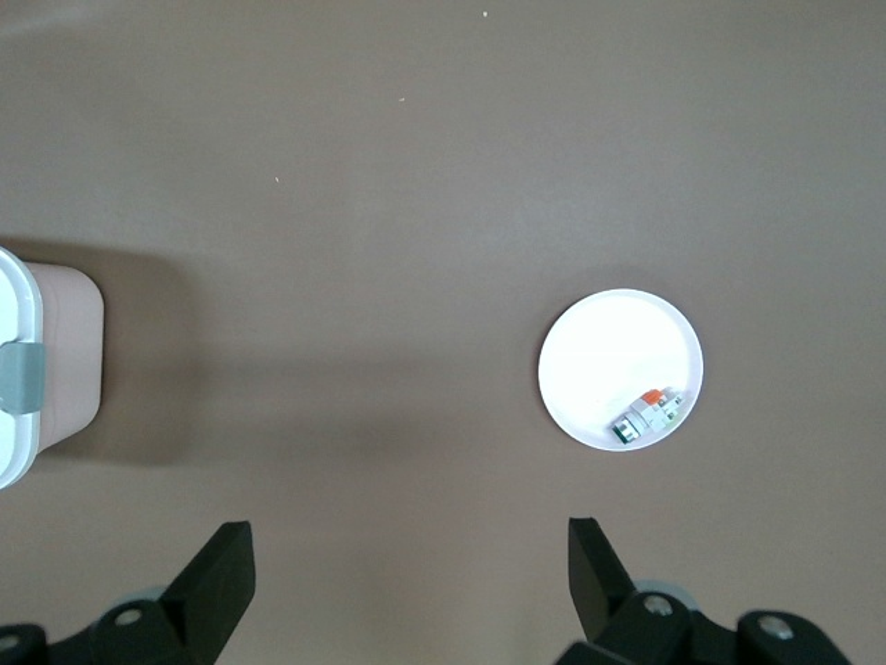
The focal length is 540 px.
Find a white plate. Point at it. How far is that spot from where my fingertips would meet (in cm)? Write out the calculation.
Where the fingertips would meet: pixel (410, 529), depth ≈ 16.4 cm
White plate: pixel (623, 342), depth ≈ 61.2 cm
Ahead = object depth − fingertip depth = 61.2 − 16.4 = 44.8 cm
Right of the fingertips ≈ 21.4 cm
Down from the fingertips ≈ -5.0 cm
Total distance = √(ahead² + right² + down²) = √(44.8² + 21.4² + (-5.0)²) = 49.9 cm
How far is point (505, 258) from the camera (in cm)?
61.0
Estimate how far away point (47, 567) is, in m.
0.663
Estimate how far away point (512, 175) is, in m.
0.599
